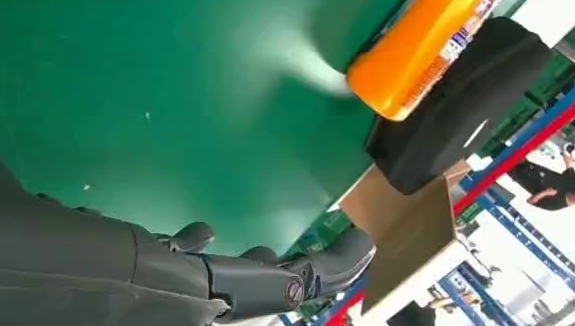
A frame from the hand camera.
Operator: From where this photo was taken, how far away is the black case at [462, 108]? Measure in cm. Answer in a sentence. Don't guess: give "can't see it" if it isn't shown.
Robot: The distance from the camera to the black case at [462, 108] is 57.8 centimetres.
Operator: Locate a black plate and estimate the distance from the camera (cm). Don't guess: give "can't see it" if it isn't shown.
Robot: can't see it
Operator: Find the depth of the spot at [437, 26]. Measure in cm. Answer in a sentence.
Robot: Measured from the camera, the spot at [437, 26] is 41.1 centimetres away.
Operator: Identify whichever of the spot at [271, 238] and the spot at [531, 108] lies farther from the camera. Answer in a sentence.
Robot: Checking the spot at [271, 238] against the spot at [531, 108], the farther from the camera turns out to be the spot at [531, 108].
